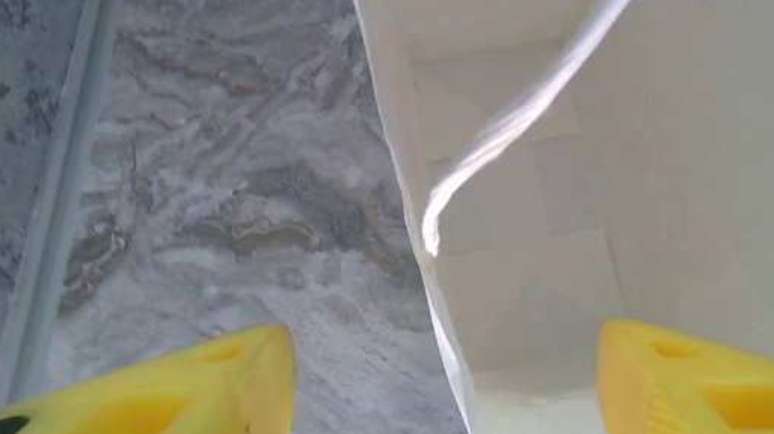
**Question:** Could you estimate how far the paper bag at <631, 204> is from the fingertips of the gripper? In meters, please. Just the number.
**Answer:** 0.284

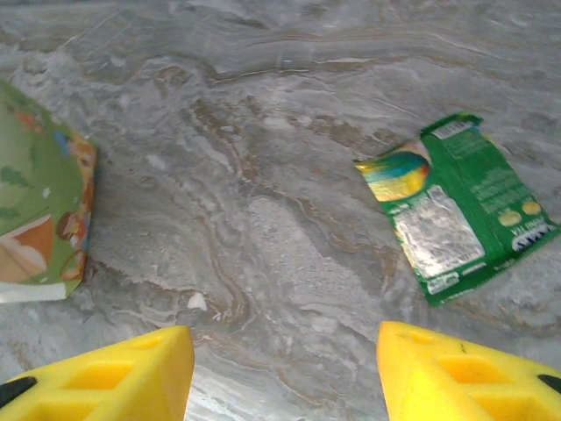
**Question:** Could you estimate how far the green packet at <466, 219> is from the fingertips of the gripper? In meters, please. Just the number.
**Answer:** 0.269

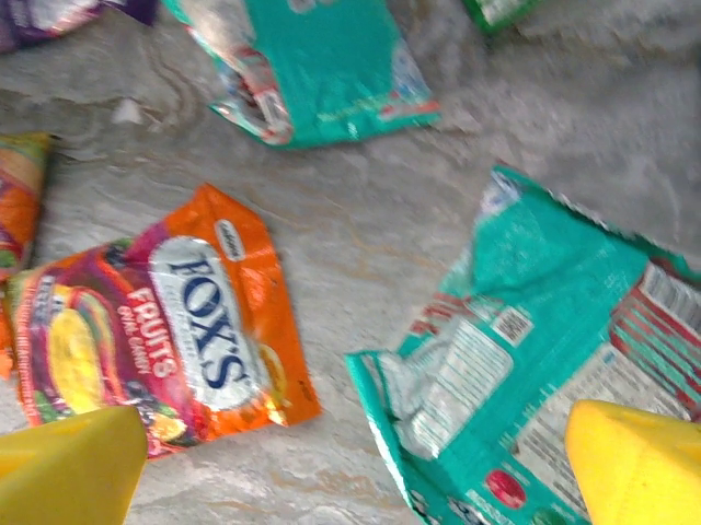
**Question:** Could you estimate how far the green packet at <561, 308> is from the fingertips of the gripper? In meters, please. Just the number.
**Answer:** 0.114

